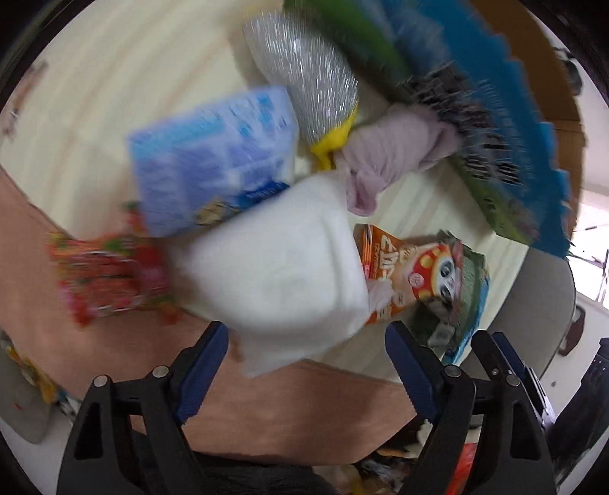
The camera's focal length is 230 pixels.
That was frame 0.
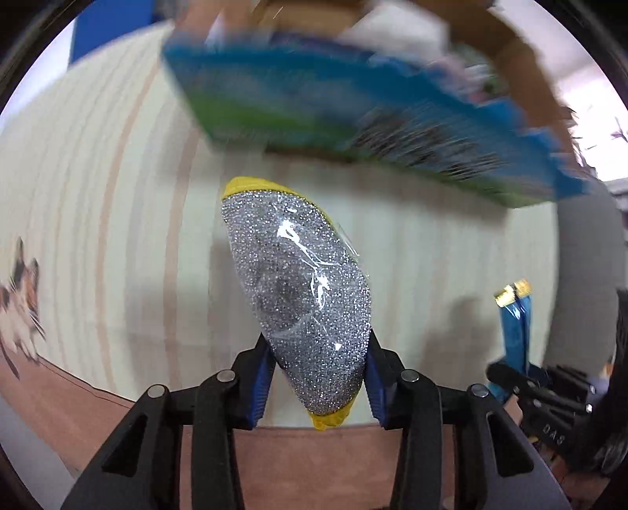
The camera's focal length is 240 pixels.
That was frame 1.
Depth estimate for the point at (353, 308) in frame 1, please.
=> 9.3cm
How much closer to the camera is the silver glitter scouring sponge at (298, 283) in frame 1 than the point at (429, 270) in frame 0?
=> 8.3cm
